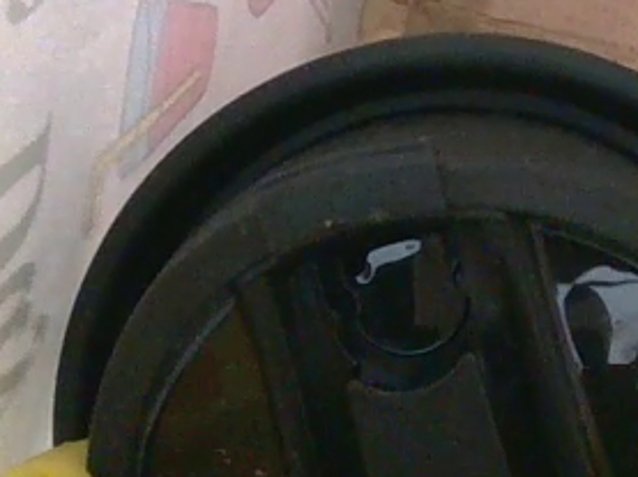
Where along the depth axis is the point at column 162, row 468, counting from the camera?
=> 86 mm
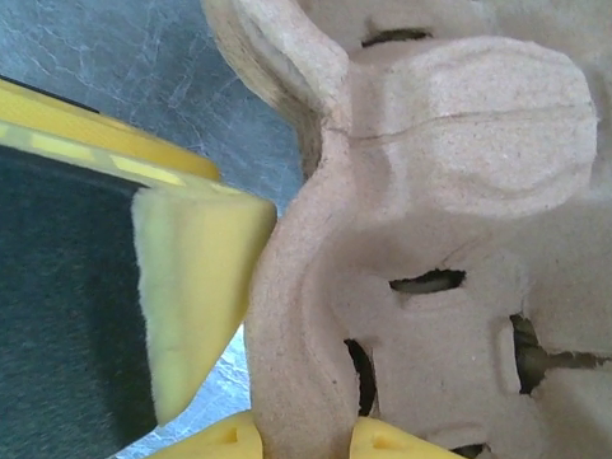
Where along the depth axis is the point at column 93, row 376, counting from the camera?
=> 64 mm
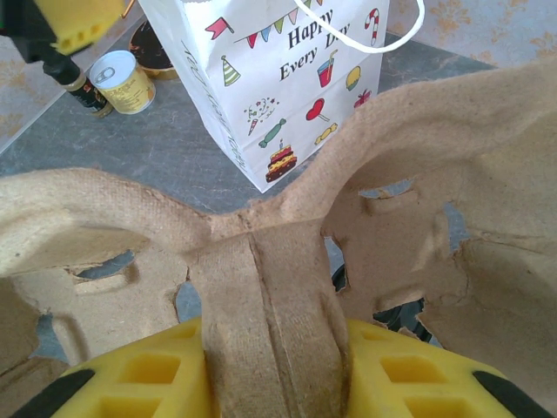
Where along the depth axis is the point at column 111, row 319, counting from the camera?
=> 108 mm
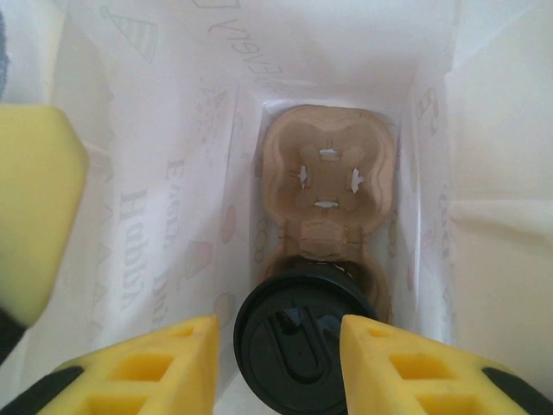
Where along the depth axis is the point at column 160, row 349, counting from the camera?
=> 71 mm
